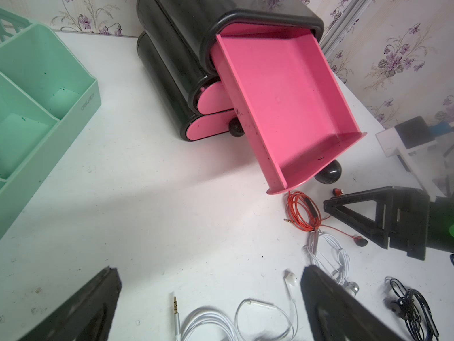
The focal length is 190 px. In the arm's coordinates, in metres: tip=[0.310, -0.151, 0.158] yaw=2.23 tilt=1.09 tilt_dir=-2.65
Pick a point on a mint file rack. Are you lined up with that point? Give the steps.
Mint file rack: at (13, 114)
Going straight down, the gripper lands at: (169, 292)
Error right in the image ≈ -0.205 m
Error up in the image ≈ 0.163 m
Image right, in the arm's axes = (cos(yaw), sin(yaw)) = (cos(2.23), sin(2.23)) = (-0.612, 0.790)
Image up, in the arm's axes = (-sin(yaw), cos(yaw)) = (-0.790, -0.612)
Move = error right · image right + error up · image up = -0.205 · (-0.612, 0.790) + 0.163 · (-0.790, -0.612) = (-0.003, -0.262) m
Goal = tip + move = (0.310, -0.151) + (-0.003, -0.262) = (0.307, -0.413) m
Distance to move = √((-0.003)² + (-0.262)²) = 0.262 m
Lined up (within 0.02 m)? 0.262 ≥ 0.02, so no
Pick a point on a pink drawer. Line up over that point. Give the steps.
Pink drawer: at (282, 99)
Going straight down, the gripper lands at: (169, 292)
Error right in the image ≈ 0.103 m
Error up in the image ≈ 0.191 m
Image right, in the arm's axes = (cos(yaw), sin(yaw)) = (cos(2.23), sin(2.23)) = (-0.612, 0.790)
Image up, in the arm's axes = (-sin(yaw), cos(yaw)) = (-0.790, -0.612)
Move = error right · image right + error up · image up = 0.103 · (-0.612, 0.790) + 0.191 · (-0.790, -0.612) = (-0.214, -0.036) m
Goal = tip + move = (0.310, -0.151) + (-0.214, -0.036) = (0.096, -0.187) m
Distance to move = √((-0.214)² + (-0.036)²) = 0.217 m
Lined up to begin with (within 0.02 m)? 0.217 ≥ 0.02, so no
